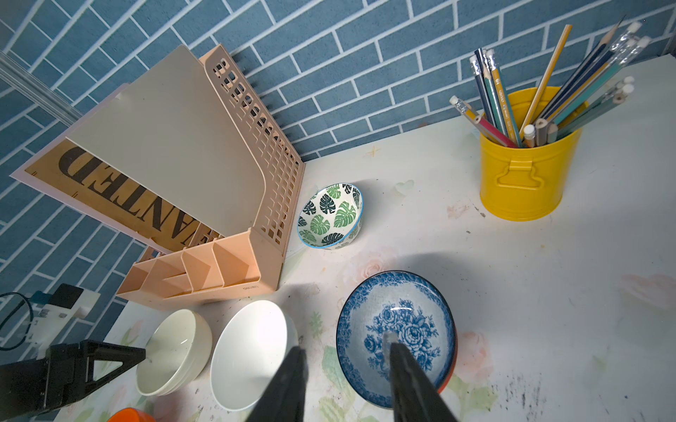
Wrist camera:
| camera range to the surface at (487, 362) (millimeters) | 246 |
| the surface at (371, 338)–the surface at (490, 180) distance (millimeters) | 231 |
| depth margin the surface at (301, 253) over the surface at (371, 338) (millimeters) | 173 |
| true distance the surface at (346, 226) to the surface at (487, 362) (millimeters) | 261 |
